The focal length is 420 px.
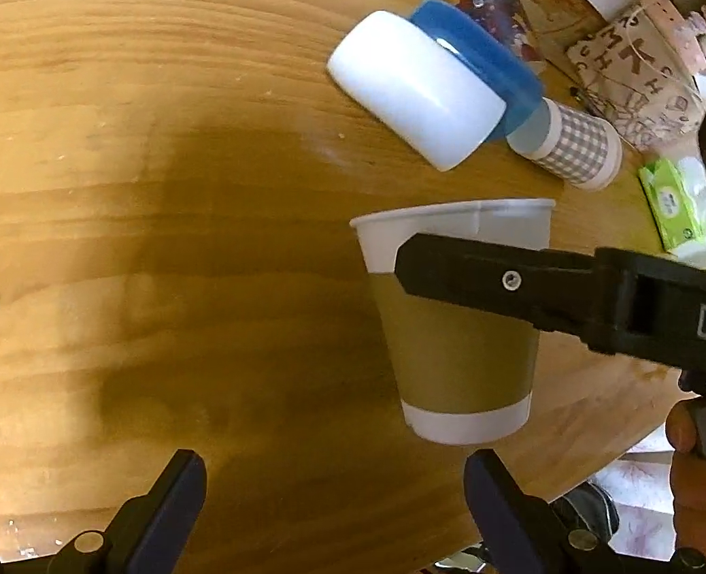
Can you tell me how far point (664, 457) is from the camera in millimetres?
597

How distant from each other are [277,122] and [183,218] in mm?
75

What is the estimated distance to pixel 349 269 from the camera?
0.197 metres

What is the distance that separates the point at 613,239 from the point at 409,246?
372 mm

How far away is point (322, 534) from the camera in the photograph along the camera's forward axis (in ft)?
0.499

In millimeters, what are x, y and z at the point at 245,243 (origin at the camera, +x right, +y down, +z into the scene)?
(-46, -19, 175)

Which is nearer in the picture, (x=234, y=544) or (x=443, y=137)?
(x=234, y=544)

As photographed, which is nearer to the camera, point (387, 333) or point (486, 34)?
point (387, 333)

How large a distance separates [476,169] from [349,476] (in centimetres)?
21.7

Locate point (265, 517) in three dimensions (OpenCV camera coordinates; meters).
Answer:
(-0.034, 0.089, 0.143)

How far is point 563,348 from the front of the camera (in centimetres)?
27.3

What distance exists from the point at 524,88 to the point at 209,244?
0.223 meters

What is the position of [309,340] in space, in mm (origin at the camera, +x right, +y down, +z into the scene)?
(-18, 23, 176)

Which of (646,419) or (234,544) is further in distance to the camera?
(646,419)

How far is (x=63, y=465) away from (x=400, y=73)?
230 mm

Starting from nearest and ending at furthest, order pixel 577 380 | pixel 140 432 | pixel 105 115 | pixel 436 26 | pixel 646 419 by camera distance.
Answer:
pixel 140 432 → pixel 105 115 → pixel 436 26 → pixel 577 380 → pixel 646 419

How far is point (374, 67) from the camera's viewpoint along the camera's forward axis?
19.7 centimetres

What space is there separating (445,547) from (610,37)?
66.2 cm

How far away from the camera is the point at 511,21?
287 millimetres

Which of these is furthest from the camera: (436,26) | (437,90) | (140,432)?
(436,26)

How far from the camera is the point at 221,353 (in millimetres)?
156

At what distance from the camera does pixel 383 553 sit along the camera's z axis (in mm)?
162

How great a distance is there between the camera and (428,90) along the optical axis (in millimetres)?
199
